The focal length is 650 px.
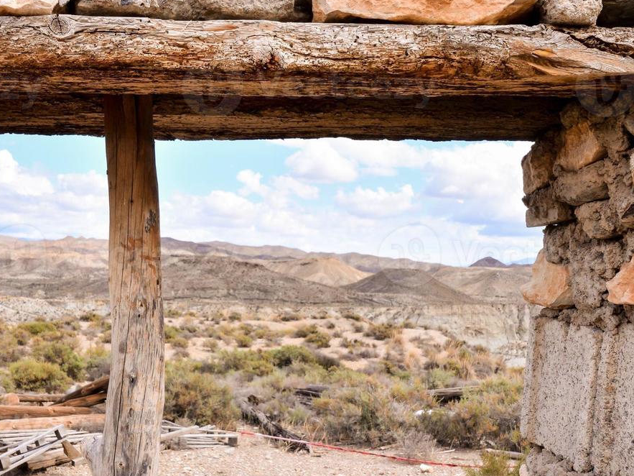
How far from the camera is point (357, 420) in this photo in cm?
659

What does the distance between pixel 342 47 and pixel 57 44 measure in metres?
0.84

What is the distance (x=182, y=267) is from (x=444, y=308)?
11.1 metres

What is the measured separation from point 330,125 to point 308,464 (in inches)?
134

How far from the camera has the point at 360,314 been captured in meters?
19.0

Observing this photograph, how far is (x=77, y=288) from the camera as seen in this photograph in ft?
83.9

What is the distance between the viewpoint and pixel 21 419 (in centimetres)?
528

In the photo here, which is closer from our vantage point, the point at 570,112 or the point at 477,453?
the point at 570,112

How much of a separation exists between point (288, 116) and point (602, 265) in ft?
4.38

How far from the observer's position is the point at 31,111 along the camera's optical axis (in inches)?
101

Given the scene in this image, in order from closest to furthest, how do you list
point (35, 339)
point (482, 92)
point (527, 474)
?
point (482, 92) → point (527, 474) → point (35, 339)

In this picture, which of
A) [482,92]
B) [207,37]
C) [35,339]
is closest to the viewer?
[207,37]

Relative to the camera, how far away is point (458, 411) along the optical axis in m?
6.65

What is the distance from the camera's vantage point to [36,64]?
1878 millimetres

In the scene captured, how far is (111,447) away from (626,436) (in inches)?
71.4

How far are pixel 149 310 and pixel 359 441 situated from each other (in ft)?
14.8

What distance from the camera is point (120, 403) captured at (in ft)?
7.45

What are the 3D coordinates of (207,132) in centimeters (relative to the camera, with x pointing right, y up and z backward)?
(-50, 48, -297)

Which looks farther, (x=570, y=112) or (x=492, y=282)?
(x=492, y=282)

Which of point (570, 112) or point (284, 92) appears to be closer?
point (284, 92)

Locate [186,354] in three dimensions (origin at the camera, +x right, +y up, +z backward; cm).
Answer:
(-234, -209, -1139)

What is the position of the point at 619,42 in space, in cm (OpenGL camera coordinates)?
(92, 60, -214)

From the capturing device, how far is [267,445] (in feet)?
19.3
